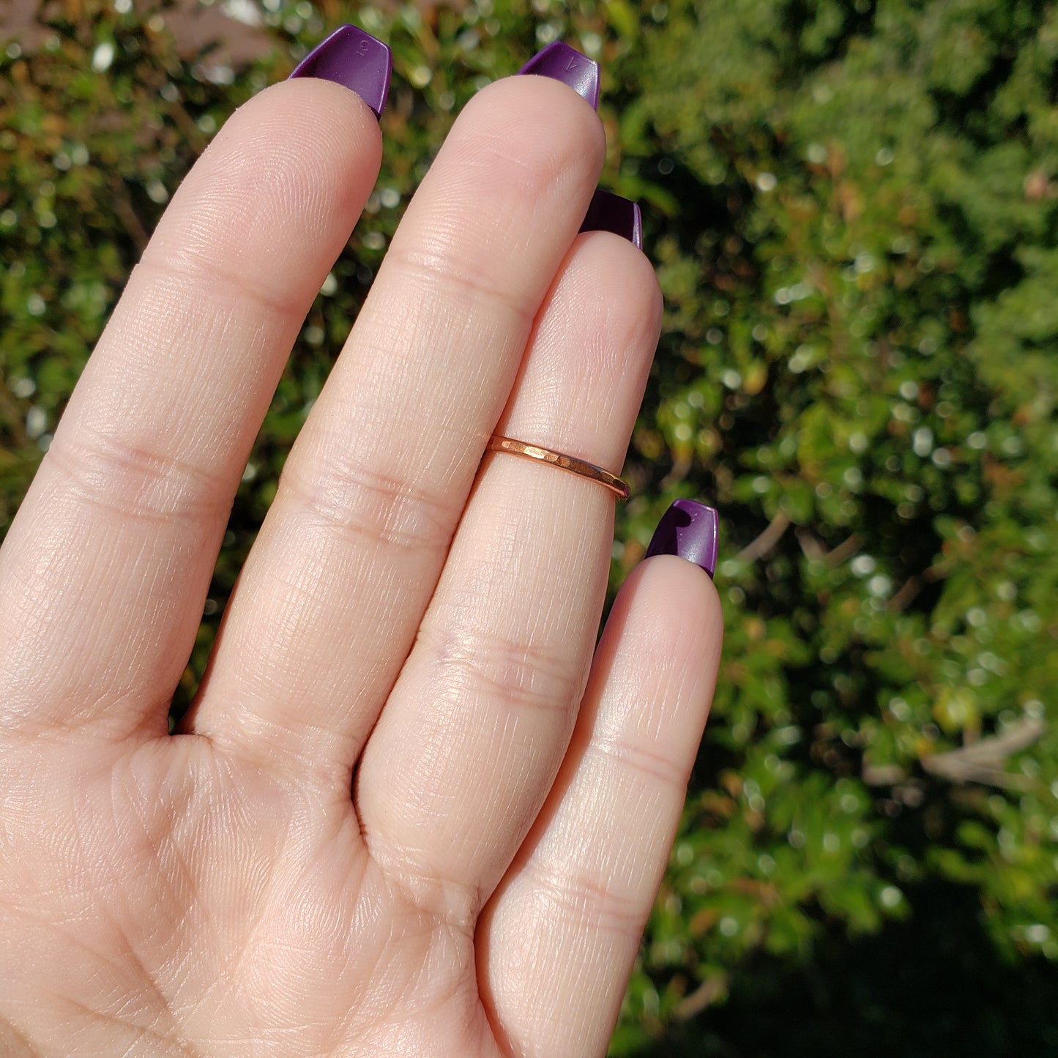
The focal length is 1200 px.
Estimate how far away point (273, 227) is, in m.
0.122
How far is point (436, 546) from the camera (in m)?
0.132
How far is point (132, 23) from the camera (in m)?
0.160
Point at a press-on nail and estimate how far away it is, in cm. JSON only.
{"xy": [351, 64], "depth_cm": 12.8}
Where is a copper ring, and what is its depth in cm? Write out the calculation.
Pixel: (560, 463)
Opposite edges: (489, 438), (630, 490)
Size in the image = √((630 - 489)² + (490 - 438)²) = 150 px
Physical size ≈ 1.6 cm
Depth = focal length × physical size / size in the image = 1200 × 1.6 / 150 = 12.8 cm
